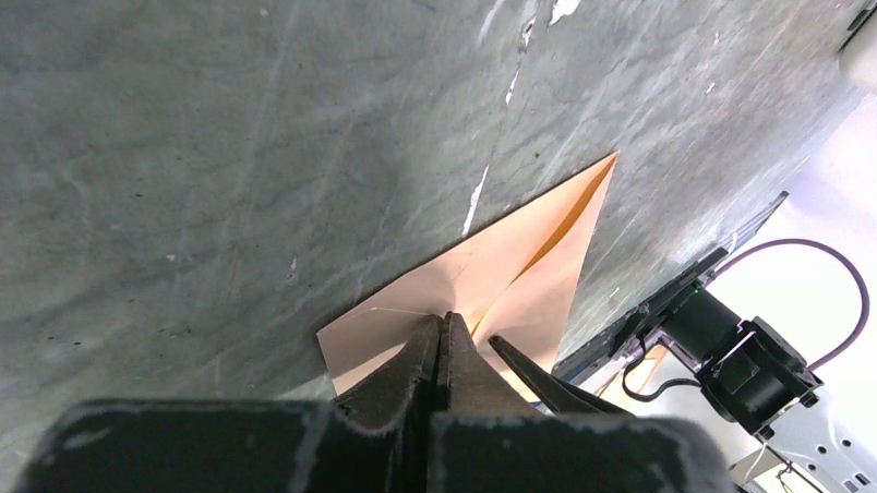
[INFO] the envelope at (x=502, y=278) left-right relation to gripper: right
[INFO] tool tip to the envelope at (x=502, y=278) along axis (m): 0.018
